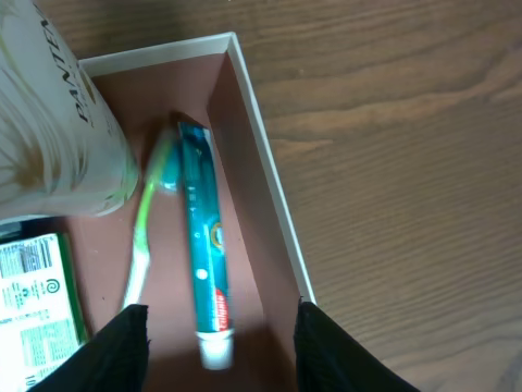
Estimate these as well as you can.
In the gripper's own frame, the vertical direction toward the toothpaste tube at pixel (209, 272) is down.
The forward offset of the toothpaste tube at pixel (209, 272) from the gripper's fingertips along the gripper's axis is 0.094 m.
